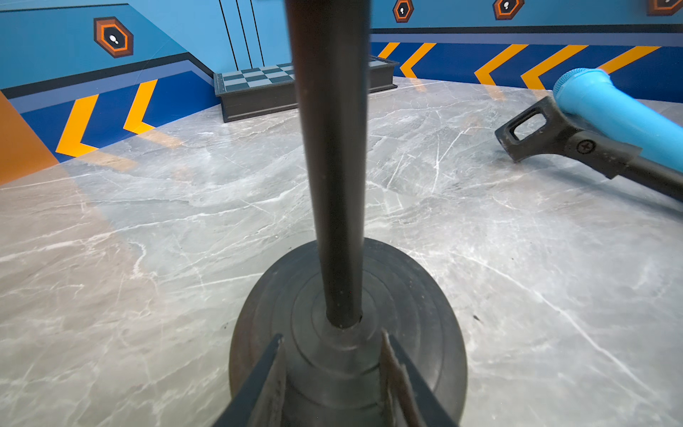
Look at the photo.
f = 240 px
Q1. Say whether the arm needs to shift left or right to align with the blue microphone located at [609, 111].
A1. Right

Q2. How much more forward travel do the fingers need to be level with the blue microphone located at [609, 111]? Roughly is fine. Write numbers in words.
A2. Two hundred seven millimetres

